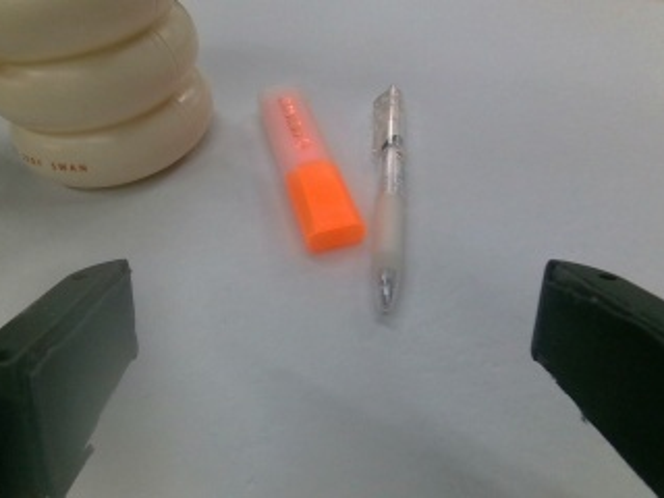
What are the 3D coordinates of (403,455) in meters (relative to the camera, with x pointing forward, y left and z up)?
(0.128, -0.020, -0.058)

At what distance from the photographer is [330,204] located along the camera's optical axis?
0.179 metres

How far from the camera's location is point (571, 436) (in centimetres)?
13.1

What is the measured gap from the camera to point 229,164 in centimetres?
22.1

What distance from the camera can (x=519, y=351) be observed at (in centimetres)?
14.9

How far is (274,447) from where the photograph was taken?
0.426ft

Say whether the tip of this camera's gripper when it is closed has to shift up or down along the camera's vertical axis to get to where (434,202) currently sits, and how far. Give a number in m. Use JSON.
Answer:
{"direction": "up", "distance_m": 0.026}

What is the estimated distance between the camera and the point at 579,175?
205mm

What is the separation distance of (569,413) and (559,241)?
70 millimetres

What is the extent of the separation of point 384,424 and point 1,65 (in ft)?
0.632

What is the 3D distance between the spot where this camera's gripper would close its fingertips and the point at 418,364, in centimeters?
5.4

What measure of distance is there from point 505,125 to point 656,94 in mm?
81

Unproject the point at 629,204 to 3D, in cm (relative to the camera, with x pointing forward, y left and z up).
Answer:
(19.2, -12.0, 1.8)

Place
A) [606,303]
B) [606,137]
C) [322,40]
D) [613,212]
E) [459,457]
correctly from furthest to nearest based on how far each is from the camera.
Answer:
1. [322,40]
2. [606,137]
3. [613,212]
4. [459,457]
5. [606,303]

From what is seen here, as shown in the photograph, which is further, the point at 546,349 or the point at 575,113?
the point at 575,113

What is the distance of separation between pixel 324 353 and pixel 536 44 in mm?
247

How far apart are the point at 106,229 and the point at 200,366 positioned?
88 mm

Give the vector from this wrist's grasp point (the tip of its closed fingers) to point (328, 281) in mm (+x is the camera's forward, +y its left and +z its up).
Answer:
(58, 0, -6)

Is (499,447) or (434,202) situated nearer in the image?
(499,447)

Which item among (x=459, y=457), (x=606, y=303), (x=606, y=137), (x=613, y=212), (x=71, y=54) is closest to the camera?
(x=606, y=303)

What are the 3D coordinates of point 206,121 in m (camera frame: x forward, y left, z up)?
(0.226, 0.064, 0.065)

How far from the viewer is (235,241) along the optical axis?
18.6 cm

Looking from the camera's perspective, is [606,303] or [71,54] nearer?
[606,303]

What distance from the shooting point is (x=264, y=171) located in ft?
0.710

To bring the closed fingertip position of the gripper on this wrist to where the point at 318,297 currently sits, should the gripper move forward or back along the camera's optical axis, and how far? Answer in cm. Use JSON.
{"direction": "forward", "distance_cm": 5.3}

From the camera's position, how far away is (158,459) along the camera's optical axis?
0.419ft

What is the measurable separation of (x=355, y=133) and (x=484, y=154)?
63 millimetres
